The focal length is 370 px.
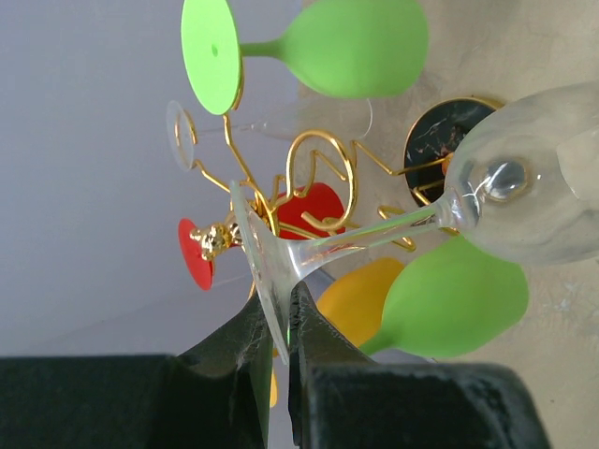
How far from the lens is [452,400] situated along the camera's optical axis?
0.031 meters

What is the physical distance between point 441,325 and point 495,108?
0.255 m

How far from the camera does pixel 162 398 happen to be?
3.2 centimetres

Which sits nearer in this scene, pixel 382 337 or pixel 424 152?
pixel 382 337

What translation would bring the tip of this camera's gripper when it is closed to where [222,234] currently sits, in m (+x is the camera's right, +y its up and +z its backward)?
(-0.048, 0.020, -0.103)

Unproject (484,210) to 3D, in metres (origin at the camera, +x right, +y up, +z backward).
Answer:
(0.067, 0.006, -0.134)

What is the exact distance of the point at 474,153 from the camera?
0.138m

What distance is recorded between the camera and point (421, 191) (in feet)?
1.535

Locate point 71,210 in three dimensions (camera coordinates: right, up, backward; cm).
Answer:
(-35.4, 2.5, -54.8)

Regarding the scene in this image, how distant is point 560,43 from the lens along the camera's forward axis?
1.085 feet

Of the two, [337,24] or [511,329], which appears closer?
[337,24]

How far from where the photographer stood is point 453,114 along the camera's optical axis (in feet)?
1.345

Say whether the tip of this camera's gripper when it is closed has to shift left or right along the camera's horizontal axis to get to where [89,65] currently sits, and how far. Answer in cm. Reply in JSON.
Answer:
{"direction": "left", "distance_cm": 28.2}

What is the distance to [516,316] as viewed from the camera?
26.6 centimetres

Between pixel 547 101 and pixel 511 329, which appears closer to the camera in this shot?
pixel 547 101

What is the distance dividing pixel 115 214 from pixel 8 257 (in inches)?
6.05

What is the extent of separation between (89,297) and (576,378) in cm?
70.4

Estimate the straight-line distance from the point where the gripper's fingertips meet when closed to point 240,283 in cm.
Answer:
64.8

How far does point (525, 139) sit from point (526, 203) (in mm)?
23

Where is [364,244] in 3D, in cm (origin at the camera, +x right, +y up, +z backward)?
(2.2, -0.6, -13.6)

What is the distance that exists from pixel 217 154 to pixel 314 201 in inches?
12.15

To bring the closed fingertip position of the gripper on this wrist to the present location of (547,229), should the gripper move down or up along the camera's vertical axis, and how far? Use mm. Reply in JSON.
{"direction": "up", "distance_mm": 24}

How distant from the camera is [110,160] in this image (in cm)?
55.1

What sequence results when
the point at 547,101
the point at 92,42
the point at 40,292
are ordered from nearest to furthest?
the point at 547,101 → the point at 92,42 → the point at 40,292

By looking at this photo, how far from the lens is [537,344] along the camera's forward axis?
0.416m

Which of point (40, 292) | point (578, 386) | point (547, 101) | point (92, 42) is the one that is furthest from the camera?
point (40, 292)

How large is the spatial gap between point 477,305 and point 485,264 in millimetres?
34
